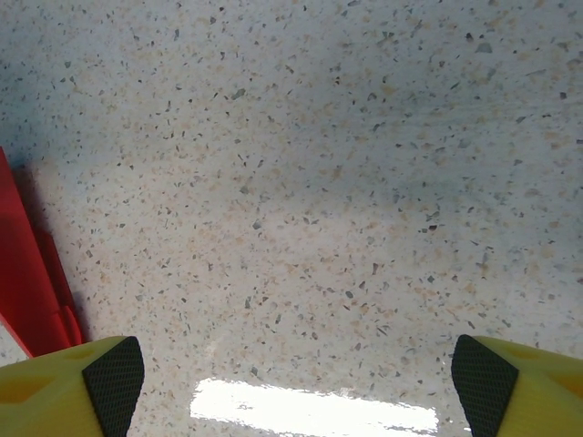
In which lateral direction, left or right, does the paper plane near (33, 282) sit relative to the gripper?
left

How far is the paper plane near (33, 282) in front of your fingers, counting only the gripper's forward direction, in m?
0.087

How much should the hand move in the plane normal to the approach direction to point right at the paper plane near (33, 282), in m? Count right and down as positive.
[-0.141, 0.041]

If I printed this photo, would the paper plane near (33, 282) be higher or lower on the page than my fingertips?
higher

